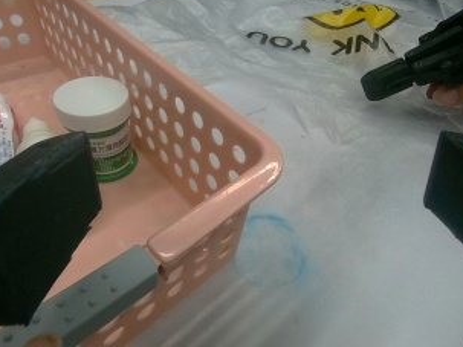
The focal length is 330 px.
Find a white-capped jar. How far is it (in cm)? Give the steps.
Location: (92, 98)
Opposite edges: (85, 76), (111, 180)
Span in pixels = sqrt((111 - 85)**2 + (180 - 76)**2) = 107 px
Actual span ~ 6.5 cm
Distance from the camera = focal length * actual span / span in pixels = 330 * 6.5 / 107 = 20.0 cm
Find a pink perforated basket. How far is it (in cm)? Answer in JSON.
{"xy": [17, 37], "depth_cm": 28.2}
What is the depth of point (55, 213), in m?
0.07
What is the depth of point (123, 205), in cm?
20.3
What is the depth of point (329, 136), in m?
0.27
